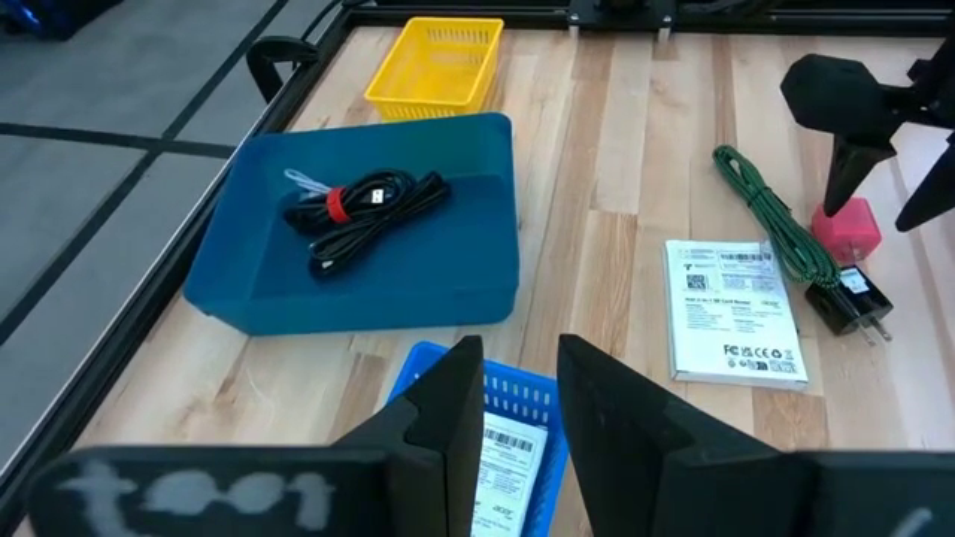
hand lateral shift for the blue tray at (263, 284): left 0.211 m
forward fingertip travel left to the blue tray at (263, 284): 0.314 m
